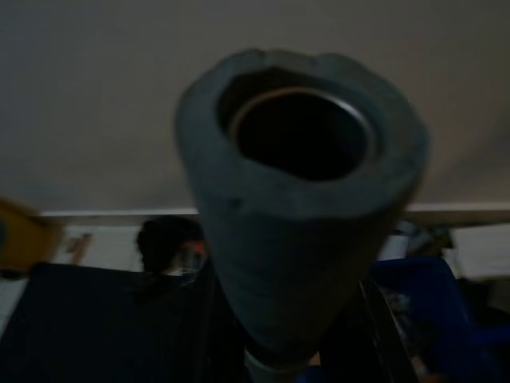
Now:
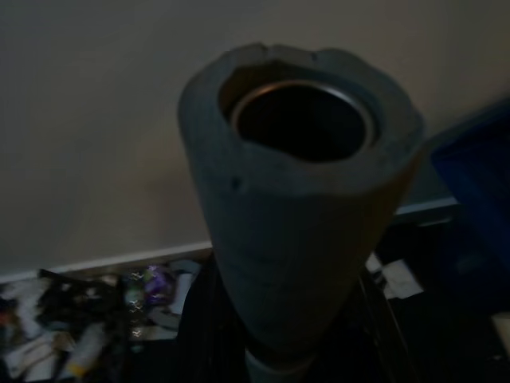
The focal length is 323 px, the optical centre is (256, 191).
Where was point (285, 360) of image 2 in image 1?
on the gripper
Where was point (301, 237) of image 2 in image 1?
on the gripper
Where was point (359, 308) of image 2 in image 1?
on the gripper
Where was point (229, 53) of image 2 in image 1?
on the gripper
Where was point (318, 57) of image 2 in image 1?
on the gripper
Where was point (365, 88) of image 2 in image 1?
on the gripper
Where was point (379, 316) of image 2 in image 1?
on the gripper
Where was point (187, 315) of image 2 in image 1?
on the gripper
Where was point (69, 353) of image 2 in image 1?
hidden
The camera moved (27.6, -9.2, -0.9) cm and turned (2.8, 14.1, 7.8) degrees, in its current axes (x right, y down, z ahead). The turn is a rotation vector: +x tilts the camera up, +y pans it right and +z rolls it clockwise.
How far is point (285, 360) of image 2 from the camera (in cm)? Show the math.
Same point in image 1: it moves with the camera, so can't triangulate
Estimated depth: about 7.3 cm
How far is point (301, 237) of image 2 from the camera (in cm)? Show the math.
Same point in image 1: it moves with the camera, so can't triangulate
Estimated depth: about 4.8 cm
